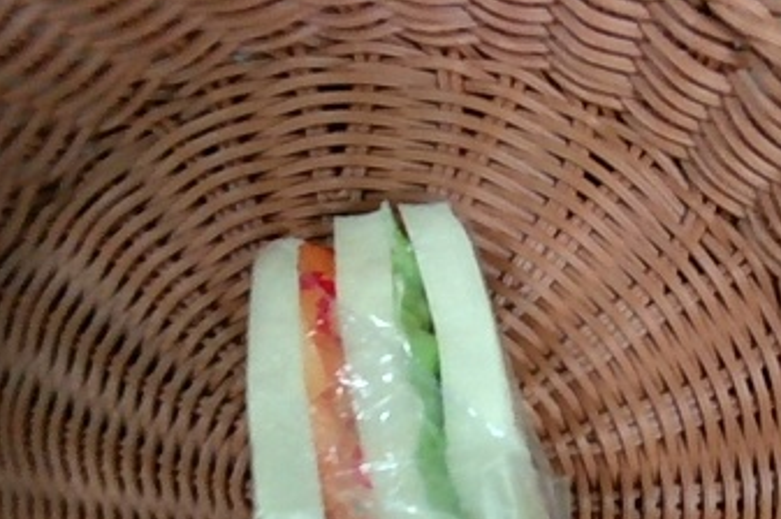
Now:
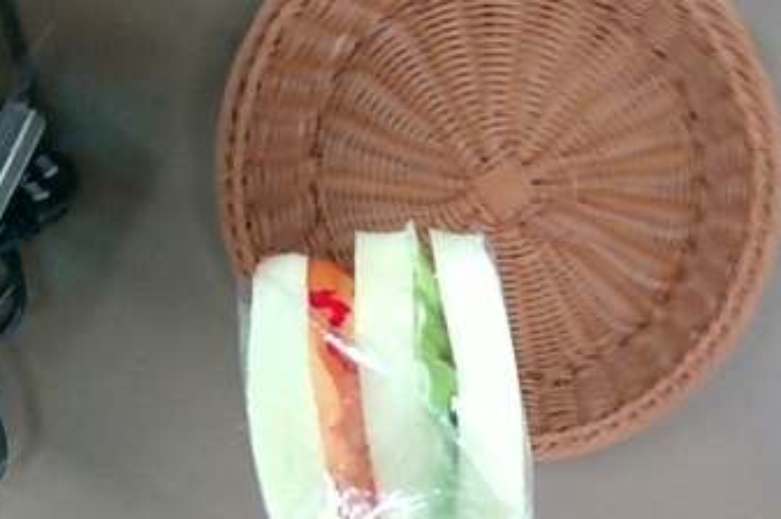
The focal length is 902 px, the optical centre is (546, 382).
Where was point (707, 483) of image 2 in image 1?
out of view
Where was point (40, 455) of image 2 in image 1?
out of view
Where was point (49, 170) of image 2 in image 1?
out of view
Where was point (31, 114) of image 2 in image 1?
out of view
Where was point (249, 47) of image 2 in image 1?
out of view
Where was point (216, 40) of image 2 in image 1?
out of view
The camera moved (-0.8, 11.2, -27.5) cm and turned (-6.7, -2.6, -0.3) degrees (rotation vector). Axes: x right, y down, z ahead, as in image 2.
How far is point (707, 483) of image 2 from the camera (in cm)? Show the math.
Match in image 1: out of view, so can't triangulate
Depth by eye: about 56.8 cm
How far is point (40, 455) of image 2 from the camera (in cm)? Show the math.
Match in image 1: out of view, so can't triangulate
Depth by eye: about 59.7 cm
